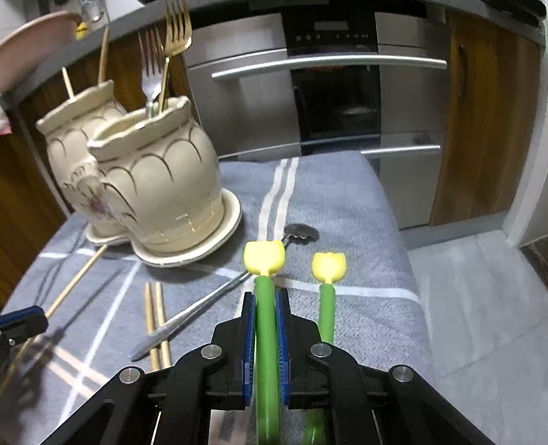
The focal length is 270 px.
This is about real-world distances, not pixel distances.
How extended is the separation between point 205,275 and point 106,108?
0.538 feet

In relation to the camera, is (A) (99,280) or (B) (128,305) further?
(A) (99,280)

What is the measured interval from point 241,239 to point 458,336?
2.254 feet

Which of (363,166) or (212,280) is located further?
(363,166)

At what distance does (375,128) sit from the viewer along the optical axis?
551 mm

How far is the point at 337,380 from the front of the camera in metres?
0.063

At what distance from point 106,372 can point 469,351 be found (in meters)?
0.774

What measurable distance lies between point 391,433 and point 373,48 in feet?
1.957

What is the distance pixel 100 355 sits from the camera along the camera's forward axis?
147 mm

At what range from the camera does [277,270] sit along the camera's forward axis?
149 mm

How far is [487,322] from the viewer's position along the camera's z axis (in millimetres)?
547

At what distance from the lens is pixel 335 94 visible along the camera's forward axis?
50.2 centimetres

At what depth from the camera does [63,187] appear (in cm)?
17.8

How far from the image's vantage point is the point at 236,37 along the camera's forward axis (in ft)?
1.366

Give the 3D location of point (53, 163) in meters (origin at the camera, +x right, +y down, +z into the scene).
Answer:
(-0.189, -0.054, 0.167)

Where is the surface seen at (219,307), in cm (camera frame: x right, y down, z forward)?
(-3.7, 5.8, 17.2)

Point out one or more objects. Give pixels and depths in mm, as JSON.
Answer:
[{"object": "pale floor mat", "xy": [483, 295], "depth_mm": 616}, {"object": "gold fork", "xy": [176, 36], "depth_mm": 181}, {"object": "oven", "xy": [331, 92], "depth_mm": 499}]
